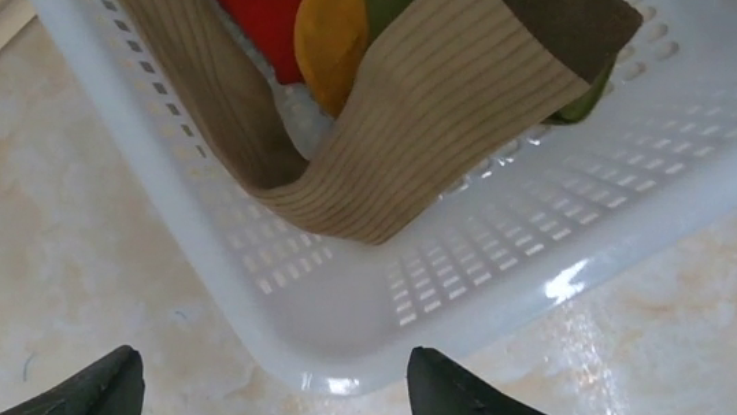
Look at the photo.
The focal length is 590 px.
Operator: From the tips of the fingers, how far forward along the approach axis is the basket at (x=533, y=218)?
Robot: 8.8 cm
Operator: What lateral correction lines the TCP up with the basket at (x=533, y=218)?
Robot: 9.9 cm right
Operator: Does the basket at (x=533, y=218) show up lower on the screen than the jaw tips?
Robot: no
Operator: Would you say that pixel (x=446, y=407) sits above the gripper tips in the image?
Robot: no
